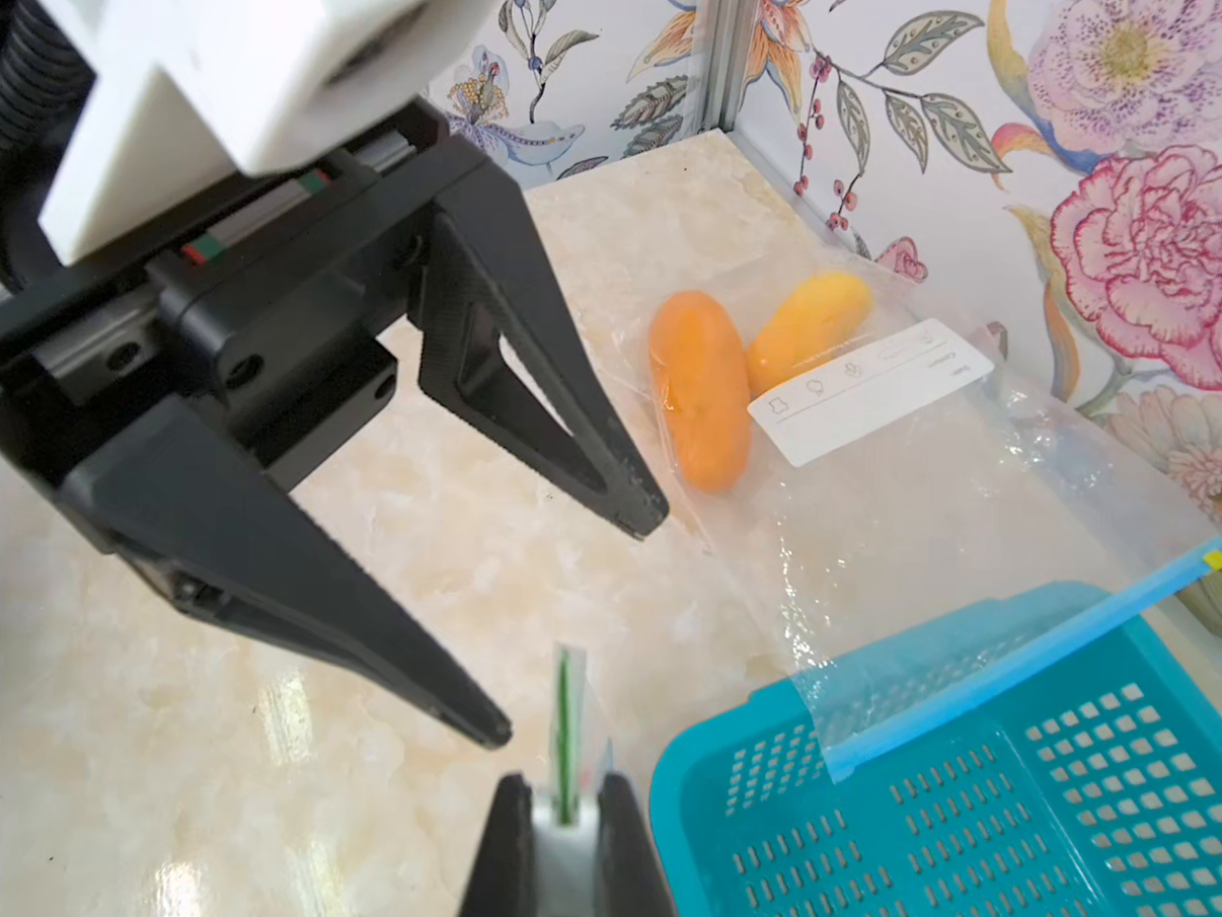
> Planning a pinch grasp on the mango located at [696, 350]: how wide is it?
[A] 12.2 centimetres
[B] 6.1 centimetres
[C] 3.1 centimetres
B
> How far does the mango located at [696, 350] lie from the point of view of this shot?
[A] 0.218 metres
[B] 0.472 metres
B
